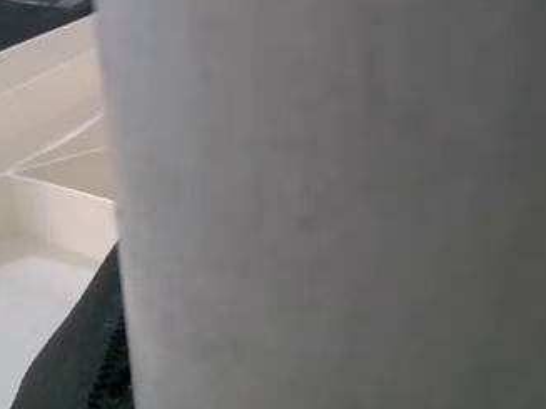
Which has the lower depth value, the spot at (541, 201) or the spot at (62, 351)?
The spot at (541, 201).
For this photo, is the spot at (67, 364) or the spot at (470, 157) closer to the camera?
The spot at (470, 157).
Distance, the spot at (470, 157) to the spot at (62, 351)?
4.6 cm.
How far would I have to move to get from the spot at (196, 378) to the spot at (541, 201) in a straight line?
3.3 cm.
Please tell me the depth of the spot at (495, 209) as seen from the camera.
5.0 cm.
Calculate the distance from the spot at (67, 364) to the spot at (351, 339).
3.0 cm.
